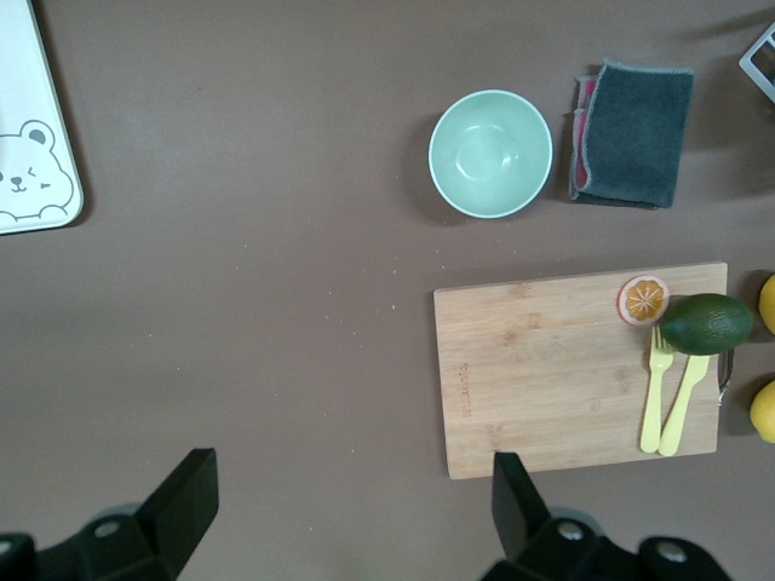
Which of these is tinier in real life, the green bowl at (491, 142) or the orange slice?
orange slice
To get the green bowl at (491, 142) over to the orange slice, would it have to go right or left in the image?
right
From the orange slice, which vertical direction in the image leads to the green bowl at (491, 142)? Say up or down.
up
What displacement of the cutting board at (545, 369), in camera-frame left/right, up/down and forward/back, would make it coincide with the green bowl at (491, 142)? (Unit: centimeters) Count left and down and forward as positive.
[7.5, -24.4, -5.7]
